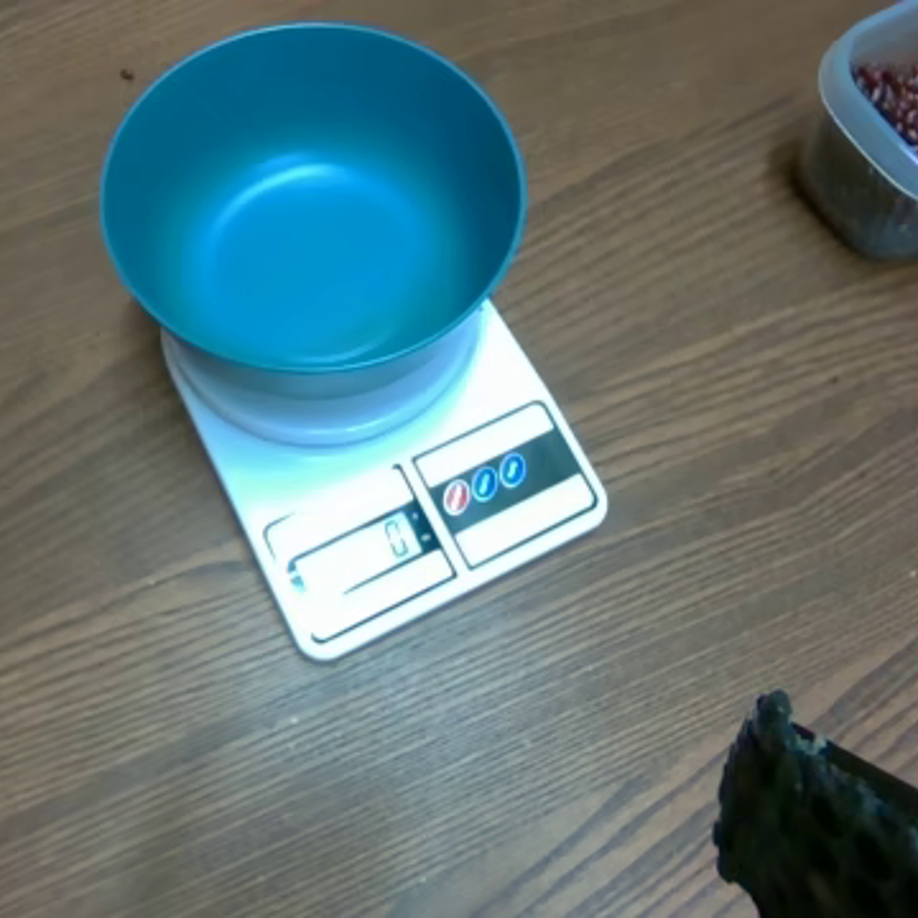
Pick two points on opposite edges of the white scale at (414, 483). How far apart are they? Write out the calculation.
True size ≈ 15.1 cm
Edges: (234, 504), (532, 365)
Size in the image = √((532 - 234)² + (504 - 365)²) = 329 px
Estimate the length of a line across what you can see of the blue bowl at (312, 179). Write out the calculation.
True size ≈ 16.6 cm
Edges: (103, 197), (524, 197)
Size in the image = 524 - 103 = 421 px
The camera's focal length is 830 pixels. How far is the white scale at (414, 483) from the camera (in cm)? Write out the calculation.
Depth = focal length × true size / size in the image = 830 × 15.1 / 329 = 38.1 cm
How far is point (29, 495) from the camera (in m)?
0.39
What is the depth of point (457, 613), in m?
0.37
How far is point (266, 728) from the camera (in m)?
0.35
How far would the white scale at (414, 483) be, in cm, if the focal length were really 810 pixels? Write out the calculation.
Depth = focal length × true size / size in the image = 810 × 15.1 / 329 = 37.2 cm
